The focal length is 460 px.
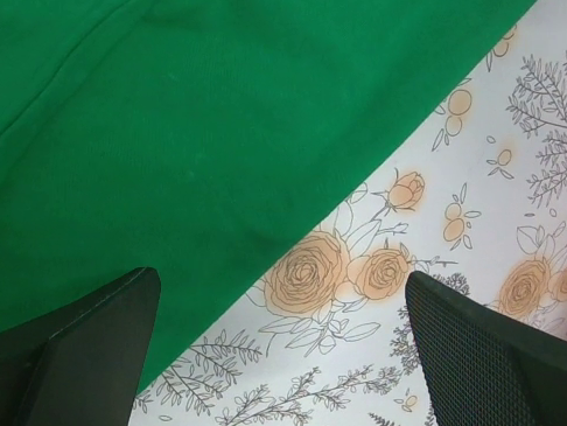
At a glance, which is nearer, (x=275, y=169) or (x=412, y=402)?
(x=275, y=169)

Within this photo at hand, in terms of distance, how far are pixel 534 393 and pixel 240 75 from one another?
116mm

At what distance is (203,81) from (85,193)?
0.161 ft

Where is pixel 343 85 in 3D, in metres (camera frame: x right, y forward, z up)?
(0.021, 0.164, 0.045)

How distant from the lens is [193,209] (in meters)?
0.154

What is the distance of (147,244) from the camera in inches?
5.96

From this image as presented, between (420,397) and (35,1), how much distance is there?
0.824 ft

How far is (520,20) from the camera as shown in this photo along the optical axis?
19.6cm

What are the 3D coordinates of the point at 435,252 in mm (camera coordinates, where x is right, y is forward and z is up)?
(73, 220, -19)

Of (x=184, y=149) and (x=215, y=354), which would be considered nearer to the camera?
(x=184, y=149)

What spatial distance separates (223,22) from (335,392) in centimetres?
17.4

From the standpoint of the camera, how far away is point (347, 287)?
0.204 metres

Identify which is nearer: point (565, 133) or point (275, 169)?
point (275, 169)

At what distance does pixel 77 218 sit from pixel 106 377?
0.170 feet

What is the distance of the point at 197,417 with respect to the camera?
0.633 feet

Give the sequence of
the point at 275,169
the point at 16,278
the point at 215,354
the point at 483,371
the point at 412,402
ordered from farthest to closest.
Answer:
the point at 412,402, the point at 215,354, the point at 275,169, the point at 16,278, the point at 483,371

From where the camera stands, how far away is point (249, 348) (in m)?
0.192

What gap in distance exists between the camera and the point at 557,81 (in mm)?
216

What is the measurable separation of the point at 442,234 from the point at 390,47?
0.093 m

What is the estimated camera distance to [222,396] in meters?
0.195

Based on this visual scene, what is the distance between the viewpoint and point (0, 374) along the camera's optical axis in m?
0.069

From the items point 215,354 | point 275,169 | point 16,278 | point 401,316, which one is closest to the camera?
point 16,278

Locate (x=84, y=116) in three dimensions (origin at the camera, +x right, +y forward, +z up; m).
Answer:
(-0.056, 0.130, 0.027)
